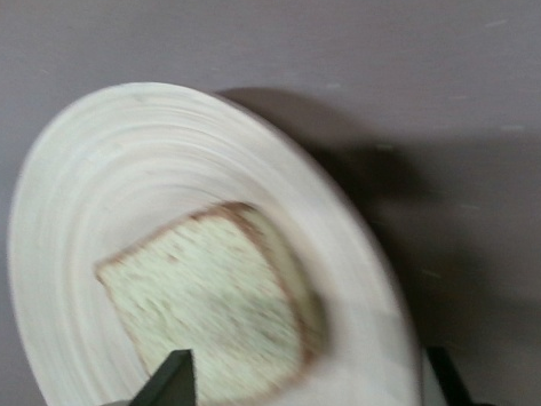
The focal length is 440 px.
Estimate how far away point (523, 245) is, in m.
0.20
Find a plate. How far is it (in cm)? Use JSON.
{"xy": [348, 255], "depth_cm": 20.6}
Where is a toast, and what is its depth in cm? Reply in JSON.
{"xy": [216, 318], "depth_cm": 26.1}
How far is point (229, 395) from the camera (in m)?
0.27
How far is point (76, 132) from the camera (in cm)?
26.4
